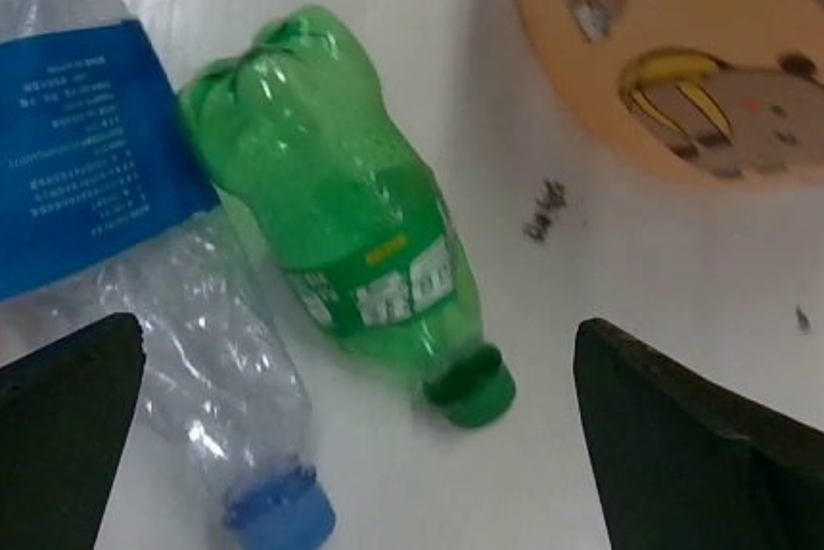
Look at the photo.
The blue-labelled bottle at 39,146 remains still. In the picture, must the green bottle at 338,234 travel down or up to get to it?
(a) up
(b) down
a
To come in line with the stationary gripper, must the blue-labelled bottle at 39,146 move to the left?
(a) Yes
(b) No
b
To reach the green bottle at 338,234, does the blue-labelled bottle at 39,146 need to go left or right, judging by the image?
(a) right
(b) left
a
